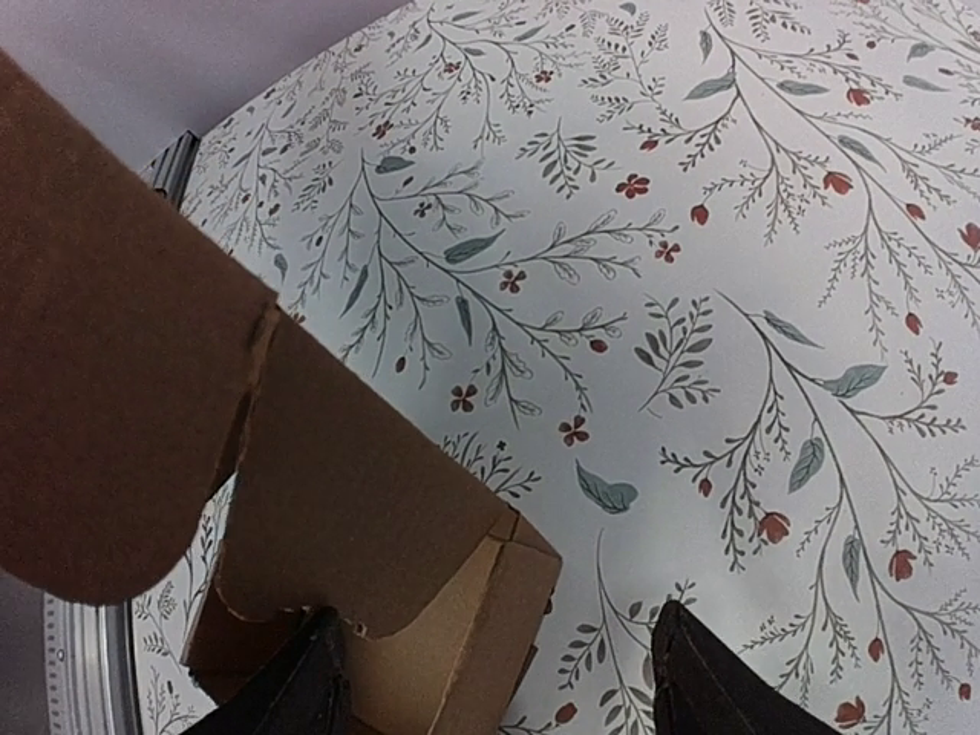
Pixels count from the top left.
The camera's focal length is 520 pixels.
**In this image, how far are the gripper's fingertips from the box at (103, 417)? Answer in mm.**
80

